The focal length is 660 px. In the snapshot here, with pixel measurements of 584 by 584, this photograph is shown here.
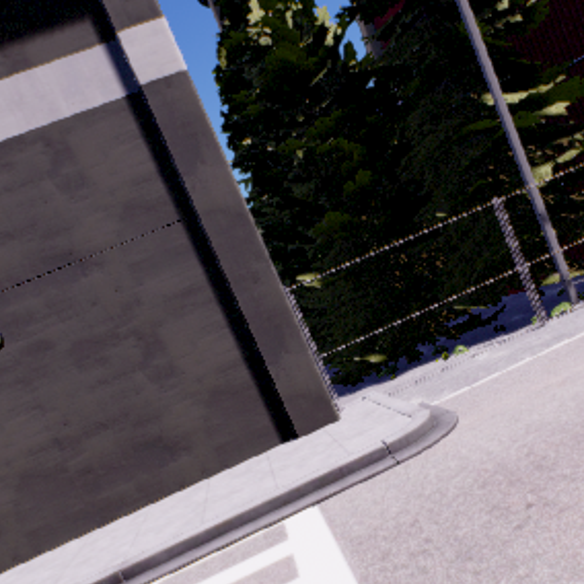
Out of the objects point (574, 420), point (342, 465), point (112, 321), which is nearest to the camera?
point (574, 420)

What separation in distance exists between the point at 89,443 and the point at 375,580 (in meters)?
8.70

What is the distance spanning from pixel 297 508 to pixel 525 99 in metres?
13.3

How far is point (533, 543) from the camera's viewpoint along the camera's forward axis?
206 inches

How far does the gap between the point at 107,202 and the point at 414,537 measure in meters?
9.54

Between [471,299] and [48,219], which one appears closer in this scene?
[48,219]

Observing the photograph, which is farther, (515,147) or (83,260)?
(515,147)

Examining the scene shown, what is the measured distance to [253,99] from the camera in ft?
118

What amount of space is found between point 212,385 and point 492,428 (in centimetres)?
628

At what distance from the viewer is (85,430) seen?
1318 centimetres

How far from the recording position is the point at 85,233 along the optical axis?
1351cm

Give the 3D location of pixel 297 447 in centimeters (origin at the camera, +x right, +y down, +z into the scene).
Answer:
(13, 306, 1249)

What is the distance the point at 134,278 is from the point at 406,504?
26.0ft

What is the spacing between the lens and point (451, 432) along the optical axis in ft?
32.1

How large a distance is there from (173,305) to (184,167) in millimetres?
2671

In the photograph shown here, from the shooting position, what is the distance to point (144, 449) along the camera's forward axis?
13238 mm

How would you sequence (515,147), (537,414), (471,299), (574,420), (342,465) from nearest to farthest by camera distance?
(574,420), (537,414), (342,465), (515,147), (471,299)

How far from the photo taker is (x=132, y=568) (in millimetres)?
9250

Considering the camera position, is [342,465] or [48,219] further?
[48,219]

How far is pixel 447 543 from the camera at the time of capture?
235 inches

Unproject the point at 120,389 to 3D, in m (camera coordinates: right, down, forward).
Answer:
(-3.35, 2.03, 13.31)

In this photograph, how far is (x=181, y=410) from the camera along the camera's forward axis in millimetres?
13364

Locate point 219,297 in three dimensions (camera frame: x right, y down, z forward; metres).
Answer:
(-1.41, 0.21, 13.62)
